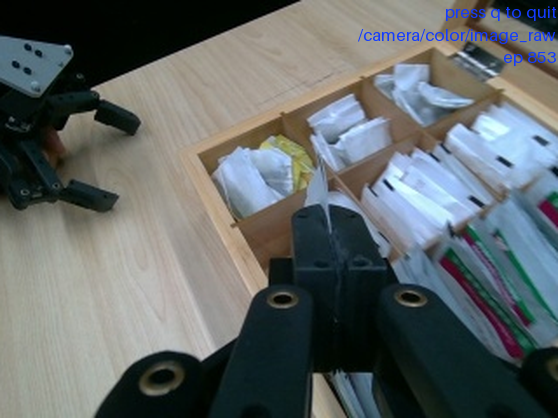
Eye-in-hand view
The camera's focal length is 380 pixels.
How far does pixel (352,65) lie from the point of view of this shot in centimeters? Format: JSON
{"result_cm": 41.6}

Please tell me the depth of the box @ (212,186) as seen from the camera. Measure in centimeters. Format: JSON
{"result_cm": 24.5}

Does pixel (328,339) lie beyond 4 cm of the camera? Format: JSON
{"result": true}

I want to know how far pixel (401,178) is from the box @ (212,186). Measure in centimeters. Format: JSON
{"result_cm": 12.0}

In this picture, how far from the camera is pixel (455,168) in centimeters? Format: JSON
{"result_cm": 23.0}

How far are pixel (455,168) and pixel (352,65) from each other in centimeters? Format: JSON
{"result_cm": 23.1}

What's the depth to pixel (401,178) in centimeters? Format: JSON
{"result_cm": 23.5}

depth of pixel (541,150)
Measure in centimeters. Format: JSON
{"result_cm": 22.1}

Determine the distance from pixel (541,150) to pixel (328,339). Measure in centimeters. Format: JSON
{"result_cm": 21.3}

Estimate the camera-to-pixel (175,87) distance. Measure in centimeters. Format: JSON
{"result_cm": 43.6}

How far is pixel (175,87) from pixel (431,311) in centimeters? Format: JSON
{"result_cm": 42.7}

